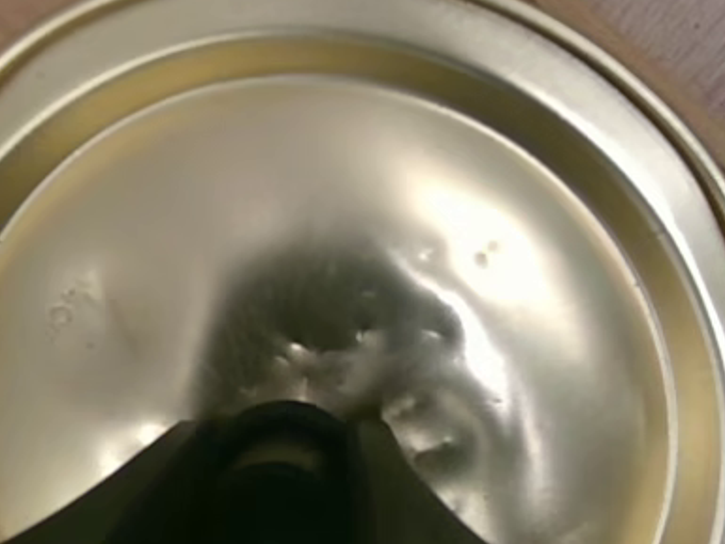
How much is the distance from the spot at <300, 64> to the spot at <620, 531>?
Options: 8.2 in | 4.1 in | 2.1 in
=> 4.1 in
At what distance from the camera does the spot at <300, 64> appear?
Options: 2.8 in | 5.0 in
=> 5.0 in
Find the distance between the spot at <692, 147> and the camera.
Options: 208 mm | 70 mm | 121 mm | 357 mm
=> 121 mm
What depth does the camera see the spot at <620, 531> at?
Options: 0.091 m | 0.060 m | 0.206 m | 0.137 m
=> 0.137 m
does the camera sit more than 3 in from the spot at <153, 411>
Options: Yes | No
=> Yes
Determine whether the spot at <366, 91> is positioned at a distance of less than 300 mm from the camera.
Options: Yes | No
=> Yes
